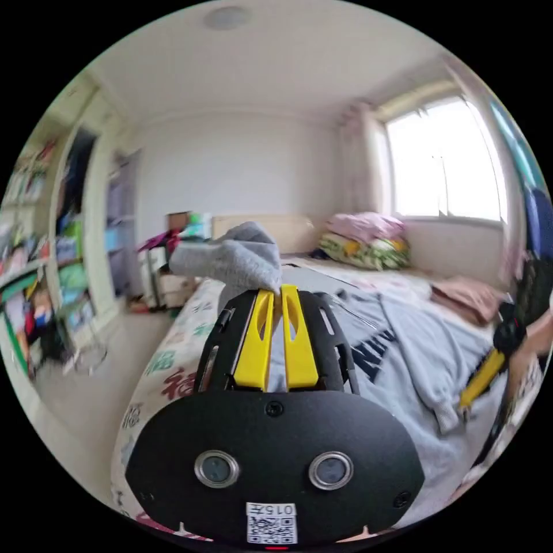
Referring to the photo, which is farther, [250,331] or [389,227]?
[389,227]

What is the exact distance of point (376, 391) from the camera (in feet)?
0.715

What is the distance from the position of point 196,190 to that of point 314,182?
1585 mm

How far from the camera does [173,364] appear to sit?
327mm

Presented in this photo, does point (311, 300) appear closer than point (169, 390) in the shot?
Yes

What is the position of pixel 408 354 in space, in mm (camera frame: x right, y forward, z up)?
(297, 274, -165)

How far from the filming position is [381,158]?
1364mm

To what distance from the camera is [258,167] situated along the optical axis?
179.9cm

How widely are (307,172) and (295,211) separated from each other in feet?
2.042

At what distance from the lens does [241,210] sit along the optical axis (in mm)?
1896

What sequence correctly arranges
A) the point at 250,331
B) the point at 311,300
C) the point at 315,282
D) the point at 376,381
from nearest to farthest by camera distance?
the point at 250,331 < the point at 311,300 < the point at 376,381 < the point at 315,282

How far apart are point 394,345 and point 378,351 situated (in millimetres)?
53

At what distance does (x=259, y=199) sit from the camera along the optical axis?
6.271 feet

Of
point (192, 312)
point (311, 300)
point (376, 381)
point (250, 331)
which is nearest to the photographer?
point (250, 331)

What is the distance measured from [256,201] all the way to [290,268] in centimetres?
114.2

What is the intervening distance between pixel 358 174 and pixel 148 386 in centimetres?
252.0

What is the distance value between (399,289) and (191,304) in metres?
1.106

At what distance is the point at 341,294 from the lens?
26.39 inches

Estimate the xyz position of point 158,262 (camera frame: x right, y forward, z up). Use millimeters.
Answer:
(-1237, 1395, 200)

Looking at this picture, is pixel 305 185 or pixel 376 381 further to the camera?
pixel 305 185

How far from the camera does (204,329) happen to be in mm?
501

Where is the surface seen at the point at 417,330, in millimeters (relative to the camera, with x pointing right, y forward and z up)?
(406, 352, -142)

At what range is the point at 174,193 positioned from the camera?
1.625 m
